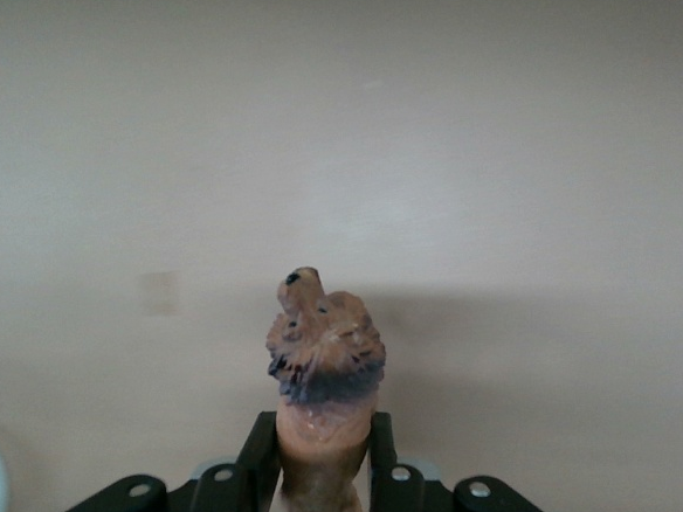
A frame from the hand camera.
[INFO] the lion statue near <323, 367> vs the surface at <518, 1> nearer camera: The lion statue near <323, 367>.
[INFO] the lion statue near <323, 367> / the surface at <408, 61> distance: 230 millimeters.
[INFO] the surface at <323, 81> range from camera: 288 millimeters.
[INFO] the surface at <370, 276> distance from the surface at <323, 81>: 127 millimeters.
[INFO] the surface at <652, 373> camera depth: 268 millimeters.
